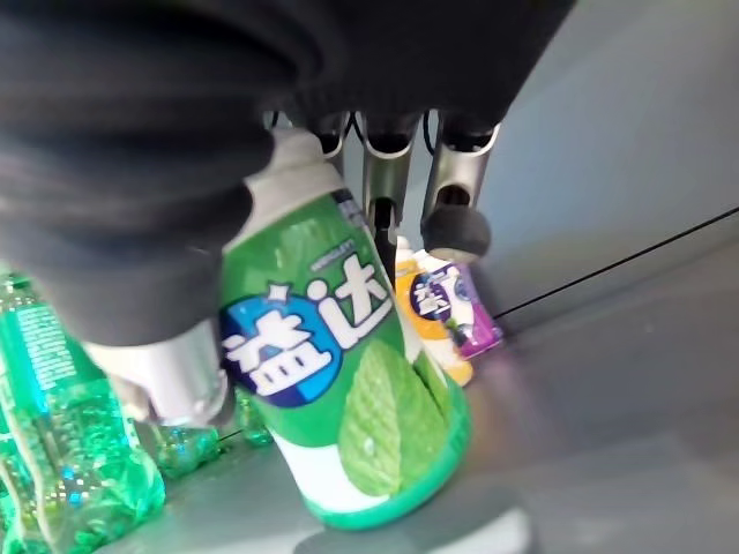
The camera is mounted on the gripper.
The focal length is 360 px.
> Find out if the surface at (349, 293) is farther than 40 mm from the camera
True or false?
true
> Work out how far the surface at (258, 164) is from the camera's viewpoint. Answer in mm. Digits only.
61
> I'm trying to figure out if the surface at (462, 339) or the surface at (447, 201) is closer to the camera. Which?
surface at (447, 201)
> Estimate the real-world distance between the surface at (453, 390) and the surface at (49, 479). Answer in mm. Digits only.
243
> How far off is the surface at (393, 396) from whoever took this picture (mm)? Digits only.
92
